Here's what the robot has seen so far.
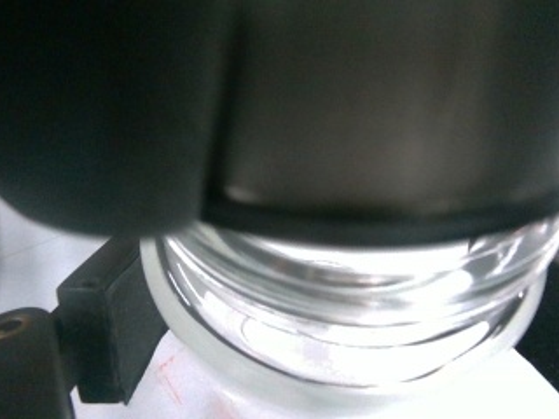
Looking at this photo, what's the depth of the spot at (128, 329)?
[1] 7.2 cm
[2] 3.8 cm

1

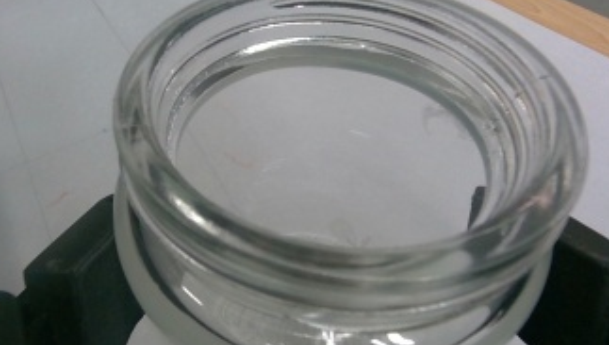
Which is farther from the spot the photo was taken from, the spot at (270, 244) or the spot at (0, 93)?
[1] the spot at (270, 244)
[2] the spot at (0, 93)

2

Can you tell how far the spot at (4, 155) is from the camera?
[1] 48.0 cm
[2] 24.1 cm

2

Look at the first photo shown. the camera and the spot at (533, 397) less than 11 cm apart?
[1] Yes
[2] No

2

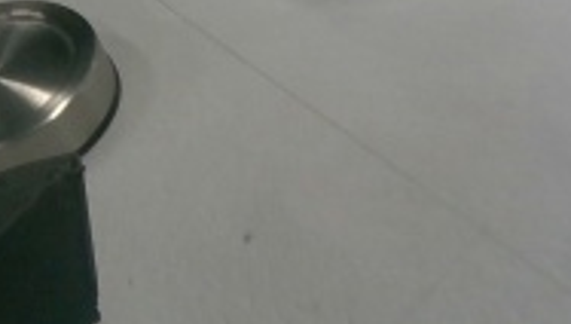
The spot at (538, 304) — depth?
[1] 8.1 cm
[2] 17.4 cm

2

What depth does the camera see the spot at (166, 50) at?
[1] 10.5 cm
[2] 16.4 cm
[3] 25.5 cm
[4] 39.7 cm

3

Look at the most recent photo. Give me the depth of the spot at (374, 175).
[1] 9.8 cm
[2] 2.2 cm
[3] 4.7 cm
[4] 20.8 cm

4

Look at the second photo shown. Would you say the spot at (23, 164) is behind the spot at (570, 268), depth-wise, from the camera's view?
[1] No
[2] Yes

2

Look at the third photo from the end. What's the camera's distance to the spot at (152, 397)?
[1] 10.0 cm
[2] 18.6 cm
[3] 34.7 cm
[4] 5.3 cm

2

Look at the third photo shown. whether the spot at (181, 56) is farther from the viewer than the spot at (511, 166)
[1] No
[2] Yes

2

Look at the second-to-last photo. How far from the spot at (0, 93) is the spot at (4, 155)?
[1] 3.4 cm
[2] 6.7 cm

2

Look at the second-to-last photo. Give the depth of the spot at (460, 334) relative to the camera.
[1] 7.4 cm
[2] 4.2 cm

1

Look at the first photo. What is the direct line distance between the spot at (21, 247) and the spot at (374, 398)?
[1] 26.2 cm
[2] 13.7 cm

1

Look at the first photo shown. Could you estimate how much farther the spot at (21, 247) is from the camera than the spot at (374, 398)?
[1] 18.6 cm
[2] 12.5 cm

1

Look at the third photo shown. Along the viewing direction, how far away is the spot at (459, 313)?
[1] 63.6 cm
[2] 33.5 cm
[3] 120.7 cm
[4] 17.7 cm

4

